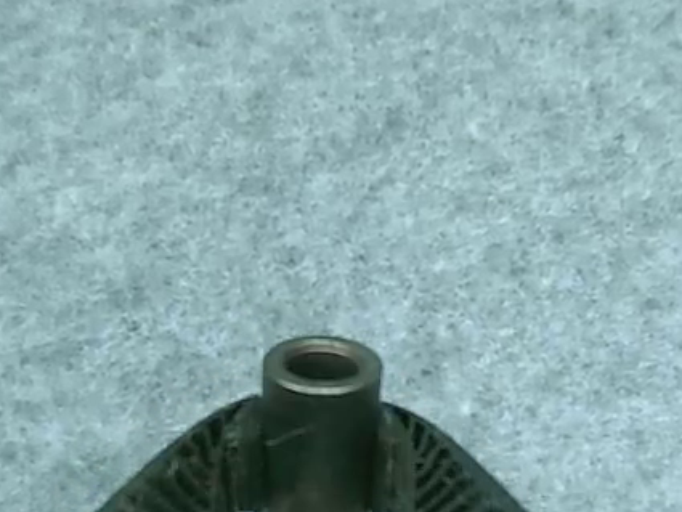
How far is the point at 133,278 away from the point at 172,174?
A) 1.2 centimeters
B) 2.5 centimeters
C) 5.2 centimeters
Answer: B) 2.5 centimeters
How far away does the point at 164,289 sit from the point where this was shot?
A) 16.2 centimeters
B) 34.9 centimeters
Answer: A) 16.2 centimeters
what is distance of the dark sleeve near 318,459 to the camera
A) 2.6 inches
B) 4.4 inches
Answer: B) 4.4 inches
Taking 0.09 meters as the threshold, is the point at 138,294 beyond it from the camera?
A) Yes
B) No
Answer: A) Yes
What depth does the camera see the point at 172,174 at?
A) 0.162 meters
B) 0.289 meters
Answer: A) 0.162 meters
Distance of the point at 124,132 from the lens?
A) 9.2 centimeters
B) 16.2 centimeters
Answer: B) 16.2 centimeters
